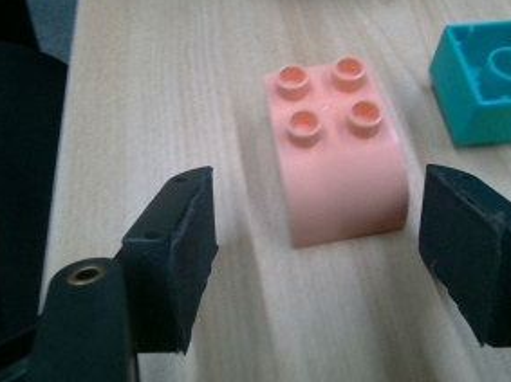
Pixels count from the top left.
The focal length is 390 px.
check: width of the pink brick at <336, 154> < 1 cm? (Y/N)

N

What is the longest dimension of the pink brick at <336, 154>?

Best guess, 4.9 cm.

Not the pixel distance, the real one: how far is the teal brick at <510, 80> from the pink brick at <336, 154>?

My estimate is 5.4 cm.

